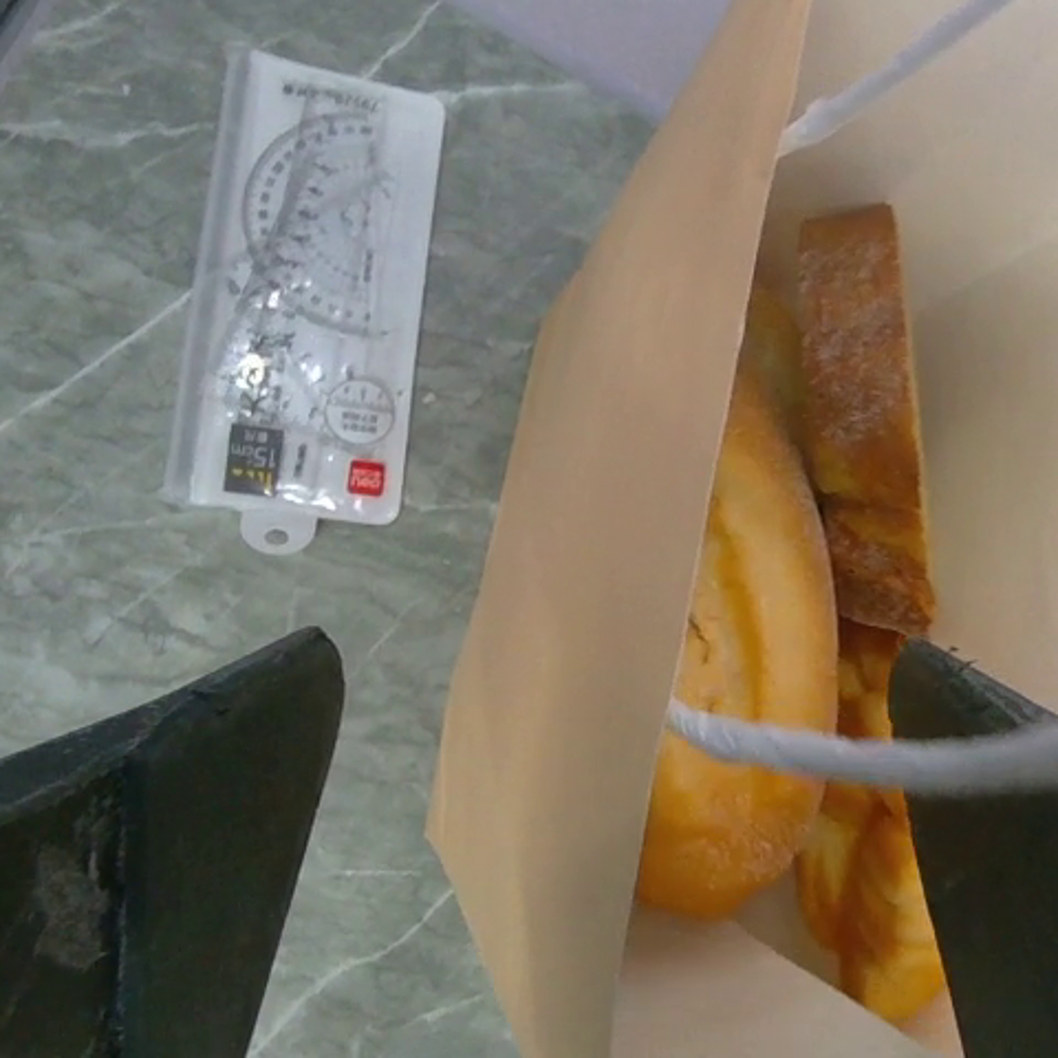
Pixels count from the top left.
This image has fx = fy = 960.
If you faced the camera, which of your ears, left or right, would be farther from the protractor? Answer in JSON. -> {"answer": "left"}
To tow the protractor further from the centre of the photo, which side of it should the rope be tied to, left or right? Answer in JSON. -> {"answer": "left"}
